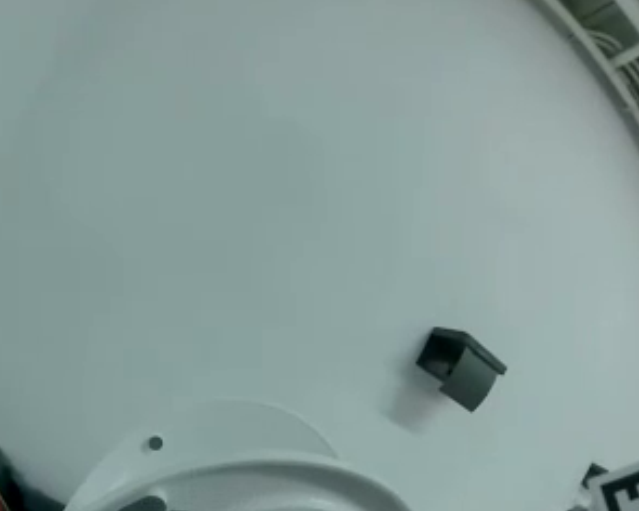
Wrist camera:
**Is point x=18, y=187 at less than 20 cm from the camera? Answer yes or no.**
no

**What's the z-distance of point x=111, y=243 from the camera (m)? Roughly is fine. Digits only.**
0.56

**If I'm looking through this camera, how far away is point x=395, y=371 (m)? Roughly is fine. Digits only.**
0.76

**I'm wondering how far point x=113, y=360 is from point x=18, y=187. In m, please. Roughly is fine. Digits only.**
0.43

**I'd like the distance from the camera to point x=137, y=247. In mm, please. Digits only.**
583

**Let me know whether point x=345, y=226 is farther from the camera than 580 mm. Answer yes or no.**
yes

